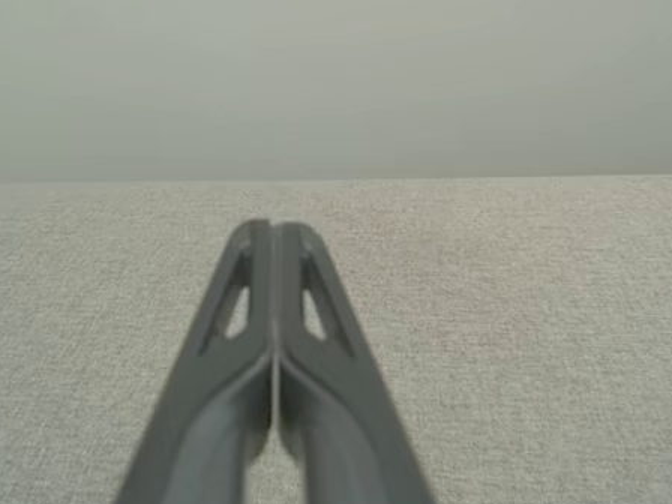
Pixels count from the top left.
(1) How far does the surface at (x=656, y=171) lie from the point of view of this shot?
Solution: about 66.8cm
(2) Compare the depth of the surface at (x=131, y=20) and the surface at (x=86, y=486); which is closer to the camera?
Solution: the surface at (x=86, y=486)
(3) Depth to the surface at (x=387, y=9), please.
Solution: about 60.6cm
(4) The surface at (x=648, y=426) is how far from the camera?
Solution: about 28.6cm
